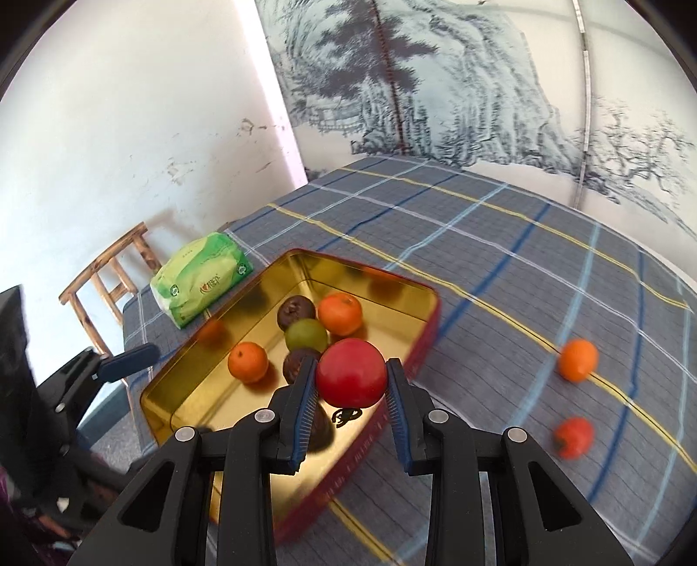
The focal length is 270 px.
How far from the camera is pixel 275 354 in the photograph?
0.25m

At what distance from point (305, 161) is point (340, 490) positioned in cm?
109.8

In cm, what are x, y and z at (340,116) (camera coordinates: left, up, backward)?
(3.0, 57.4, -72.5)

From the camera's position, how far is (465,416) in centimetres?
17.6

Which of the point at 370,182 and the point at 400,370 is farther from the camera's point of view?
the point at 370,182

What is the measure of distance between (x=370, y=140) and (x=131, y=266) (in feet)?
3.11

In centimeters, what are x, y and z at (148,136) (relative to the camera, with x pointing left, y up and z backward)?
(69.7, 54.8, -61.1)

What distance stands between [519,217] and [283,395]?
422mm

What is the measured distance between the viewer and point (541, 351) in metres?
0.20

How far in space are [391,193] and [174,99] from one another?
0.87 metres

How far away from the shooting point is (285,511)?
145 mm

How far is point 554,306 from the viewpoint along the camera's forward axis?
0.737ft

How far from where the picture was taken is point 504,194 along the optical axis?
412mm

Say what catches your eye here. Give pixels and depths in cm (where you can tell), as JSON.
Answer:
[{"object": "round red fruit", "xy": [350, 379], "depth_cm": 10.4}, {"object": "red-orange fruit", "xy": [574, 436]}, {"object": "wooden chair", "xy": [106, 263]}]

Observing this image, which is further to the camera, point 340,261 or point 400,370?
point 340,261

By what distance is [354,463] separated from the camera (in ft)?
0.50

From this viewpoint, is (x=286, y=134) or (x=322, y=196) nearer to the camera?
(x=322, y=196)

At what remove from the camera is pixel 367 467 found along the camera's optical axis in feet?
0.54
